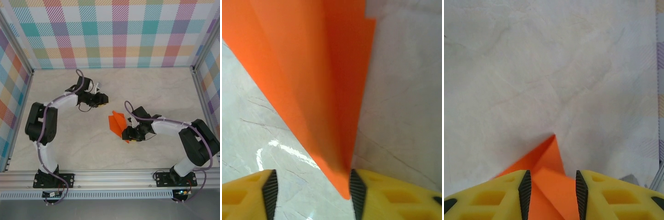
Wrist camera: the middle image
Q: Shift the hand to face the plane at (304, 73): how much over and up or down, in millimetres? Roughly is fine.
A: Left by 5 millimetres, up by 49 millimetres.
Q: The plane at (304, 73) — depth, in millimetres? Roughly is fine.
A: Approx. 90 millimetres.
